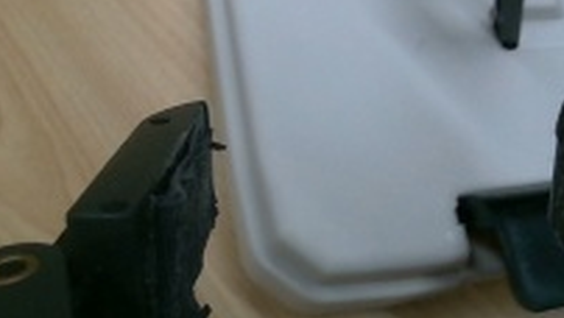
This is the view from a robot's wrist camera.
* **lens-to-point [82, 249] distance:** 7 cm.
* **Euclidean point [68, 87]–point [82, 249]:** 13 cm.
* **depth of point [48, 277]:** 7 cm.
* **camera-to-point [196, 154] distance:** 9 cm.
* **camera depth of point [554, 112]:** 18 cm.
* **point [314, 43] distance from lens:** 17 cm.
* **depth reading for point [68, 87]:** 19 cm.
